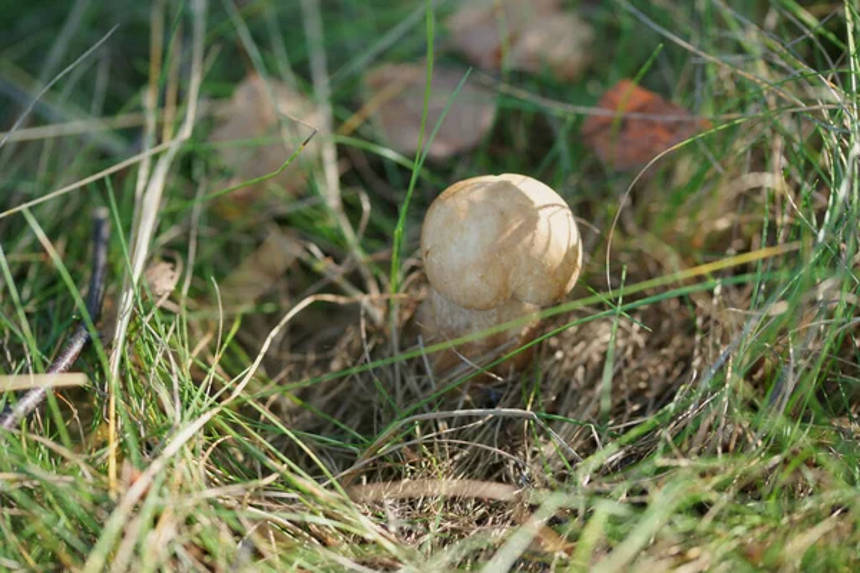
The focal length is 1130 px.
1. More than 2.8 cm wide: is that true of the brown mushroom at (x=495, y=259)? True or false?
True.
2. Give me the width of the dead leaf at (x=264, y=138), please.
4.4 cm.
